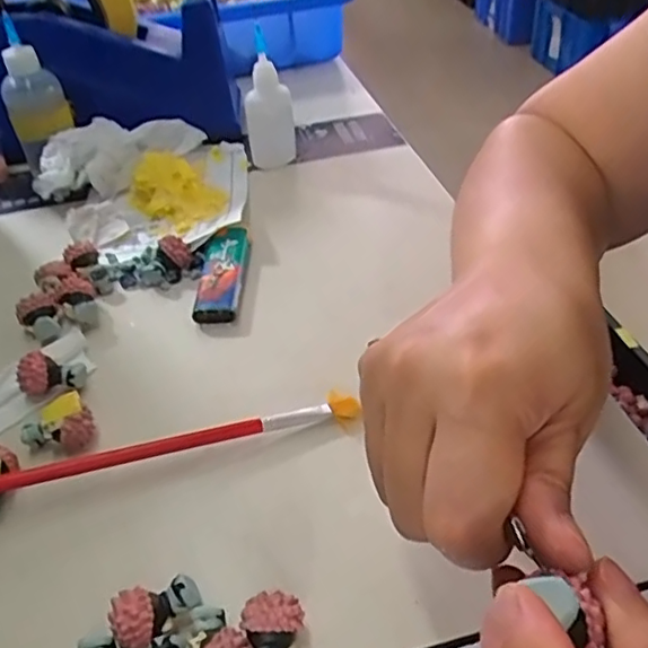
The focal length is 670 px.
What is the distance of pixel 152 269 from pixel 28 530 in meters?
0.155

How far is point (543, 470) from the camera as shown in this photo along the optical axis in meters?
0.168

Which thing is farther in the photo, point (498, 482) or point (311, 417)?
point (311, 417)

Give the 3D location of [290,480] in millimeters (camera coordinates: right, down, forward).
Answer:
(-14, 64, 273)

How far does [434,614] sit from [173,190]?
1.007 ft

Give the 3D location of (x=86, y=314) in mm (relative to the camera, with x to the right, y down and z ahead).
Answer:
(-122, -5, 345)

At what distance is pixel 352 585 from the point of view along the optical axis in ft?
0.774

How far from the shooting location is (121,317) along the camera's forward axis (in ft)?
1.169

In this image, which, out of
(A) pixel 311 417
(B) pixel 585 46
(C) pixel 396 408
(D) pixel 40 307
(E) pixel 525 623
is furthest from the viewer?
(B) pixel 585 46

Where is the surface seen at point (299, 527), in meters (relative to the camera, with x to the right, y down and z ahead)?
(-0.009, 0.077, 0.255)

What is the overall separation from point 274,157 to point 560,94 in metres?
0.197

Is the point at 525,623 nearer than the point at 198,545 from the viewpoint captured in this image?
Yes

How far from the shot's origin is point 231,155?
493 millimetres

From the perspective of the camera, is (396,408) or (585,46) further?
(585,46)

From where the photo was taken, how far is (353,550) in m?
0.245

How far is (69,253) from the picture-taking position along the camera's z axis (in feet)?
1.238

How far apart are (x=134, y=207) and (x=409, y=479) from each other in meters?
0.323

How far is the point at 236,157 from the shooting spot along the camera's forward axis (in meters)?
0.490

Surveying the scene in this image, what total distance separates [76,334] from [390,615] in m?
0.204

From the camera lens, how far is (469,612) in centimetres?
22.8

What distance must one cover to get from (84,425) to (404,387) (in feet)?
0.539

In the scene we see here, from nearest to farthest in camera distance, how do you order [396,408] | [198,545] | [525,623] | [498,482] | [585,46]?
[525,623]
[498,482]
[396,408]
[198,545]
[585,46]

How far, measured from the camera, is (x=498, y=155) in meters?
0.363
